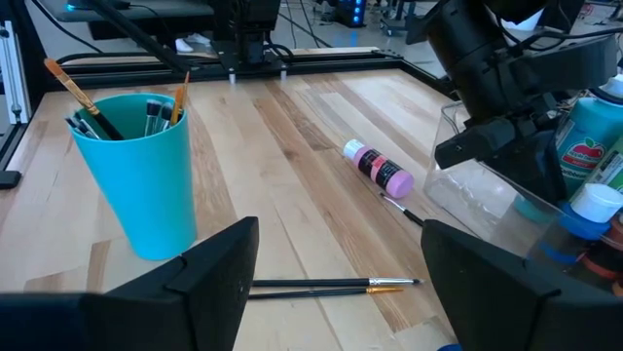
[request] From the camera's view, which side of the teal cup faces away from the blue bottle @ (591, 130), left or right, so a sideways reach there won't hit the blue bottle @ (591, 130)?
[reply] Left.
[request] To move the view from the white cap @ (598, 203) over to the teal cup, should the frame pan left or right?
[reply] Left.
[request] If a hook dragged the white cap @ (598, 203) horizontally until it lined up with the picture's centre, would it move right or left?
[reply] Left.
